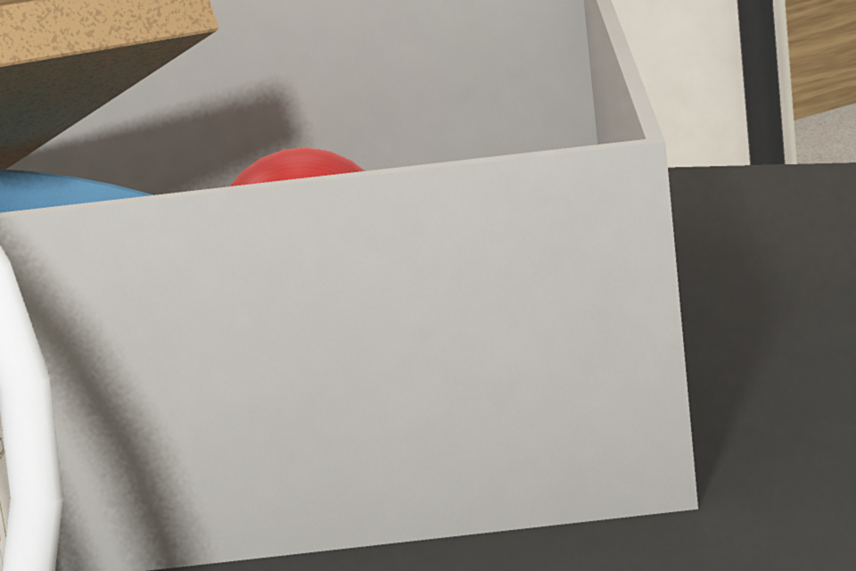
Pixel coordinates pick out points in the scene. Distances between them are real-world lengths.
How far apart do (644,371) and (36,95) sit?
0.247 meters

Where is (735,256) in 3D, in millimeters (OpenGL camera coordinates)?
(122, 12, -1108)

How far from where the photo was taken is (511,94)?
113.3 centimetres

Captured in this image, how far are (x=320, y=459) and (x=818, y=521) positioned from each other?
0.155 metres

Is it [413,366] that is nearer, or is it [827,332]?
[413,366]

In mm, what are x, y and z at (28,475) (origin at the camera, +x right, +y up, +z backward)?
(-101, -48, -700)

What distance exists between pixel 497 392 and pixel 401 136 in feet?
0.971

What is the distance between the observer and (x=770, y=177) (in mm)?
1204

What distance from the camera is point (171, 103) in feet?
3.713

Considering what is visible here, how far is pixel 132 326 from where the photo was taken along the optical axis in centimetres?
85.0

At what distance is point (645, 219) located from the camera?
843mm

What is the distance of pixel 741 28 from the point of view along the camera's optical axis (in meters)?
2.160

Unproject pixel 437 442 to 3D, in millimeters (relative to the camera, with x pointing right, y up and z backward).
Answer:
(3, -49, -864)

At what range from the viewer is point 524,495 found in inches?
34.26

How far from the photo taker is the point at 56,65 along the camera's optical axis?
929 mm

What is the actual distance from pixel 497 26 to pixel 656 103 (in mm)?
1093

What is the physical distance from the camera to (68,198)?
104.0 cm

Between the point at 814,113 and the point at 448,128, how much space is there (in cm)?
367.7

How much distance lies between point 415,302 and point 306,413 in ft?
0.162

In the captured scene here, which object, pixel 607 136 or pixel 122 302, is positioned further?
pixel 607 136
